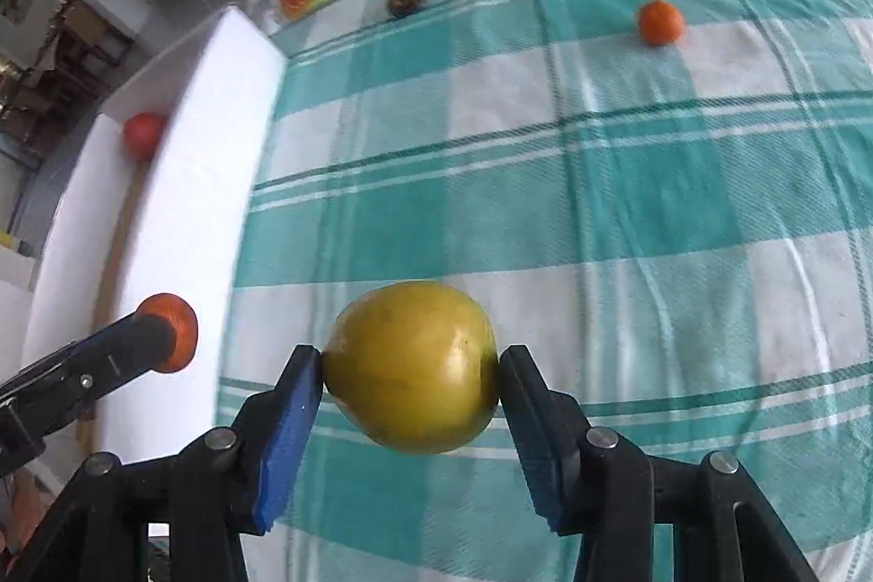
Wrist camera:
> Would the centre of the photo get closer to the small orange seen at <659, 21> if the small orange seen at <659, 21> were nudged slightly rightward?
no
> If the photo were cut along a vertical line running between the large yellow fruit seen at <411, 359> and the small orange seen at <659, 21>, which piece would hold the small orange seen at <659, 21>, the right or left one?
right
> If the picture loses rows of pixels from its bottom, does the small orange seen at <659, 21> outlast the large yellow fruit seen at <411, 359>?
yes
